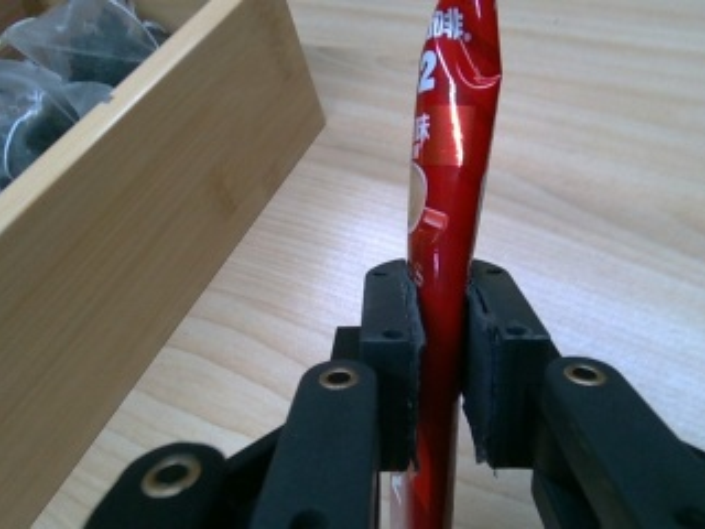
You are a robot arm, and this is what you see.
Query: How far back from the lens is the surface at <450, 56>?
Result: 7.7 cm
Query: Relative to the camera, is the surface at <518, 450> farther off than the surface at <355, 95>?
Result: no
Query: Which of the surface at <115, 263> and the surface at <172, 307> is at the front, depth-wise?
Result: the surface at <115, 263>
